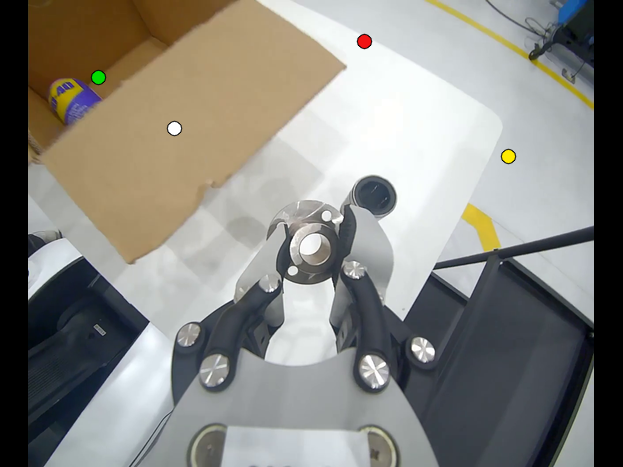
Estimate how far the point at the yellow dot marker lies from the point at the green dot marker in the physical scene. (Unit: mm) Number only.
1710
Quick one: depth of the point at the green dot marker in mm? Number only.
347
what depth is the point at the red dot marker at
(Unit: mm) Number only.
380
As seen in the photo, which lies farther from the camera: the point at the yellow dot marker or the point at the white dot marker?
point at the yellow dot marker
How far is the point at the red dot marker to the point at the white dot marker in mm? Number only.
419
